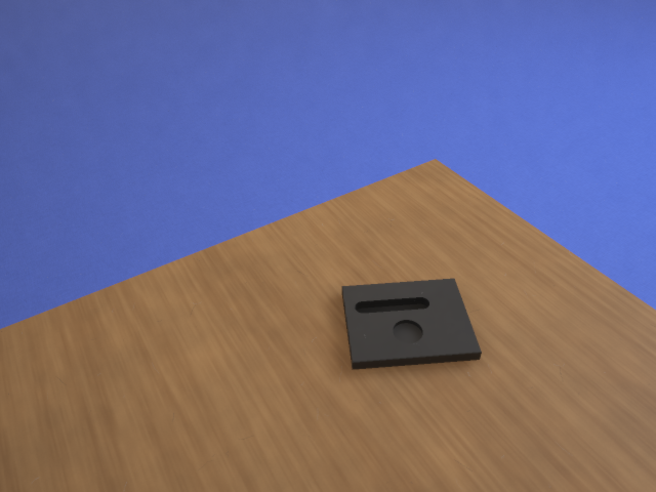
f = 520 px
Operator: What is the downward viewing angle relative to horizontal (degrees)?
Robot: 42 degrees
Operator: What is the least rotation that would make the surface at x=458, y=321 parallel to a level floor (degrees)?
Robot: 0 degrees
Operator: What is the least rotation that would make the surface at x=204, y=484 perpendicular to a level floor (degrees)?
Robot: 90 degrees
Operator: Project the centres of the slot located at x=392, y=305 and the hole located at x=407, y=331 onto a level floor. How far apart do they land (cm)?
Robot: 3 cm
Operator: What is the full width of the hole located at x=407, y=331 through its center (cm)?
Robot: 2 cm
